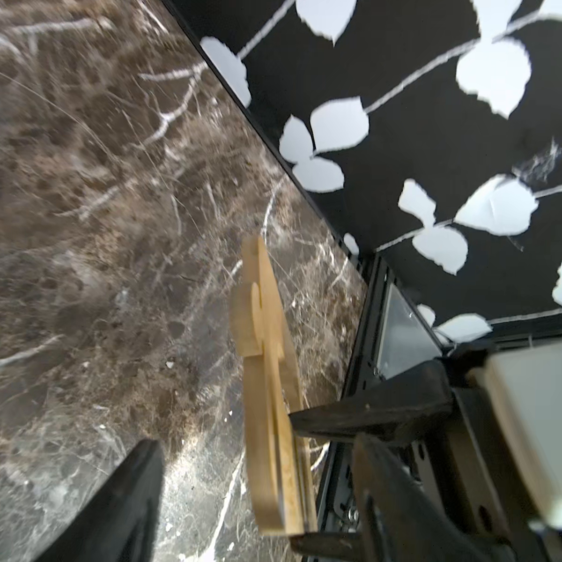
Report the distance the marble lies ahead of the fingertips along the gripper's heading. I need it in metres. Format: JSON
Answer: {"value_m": 0.199}
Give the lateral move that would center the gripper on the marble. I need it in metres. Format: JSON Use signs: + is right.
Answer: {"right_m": -0.169}
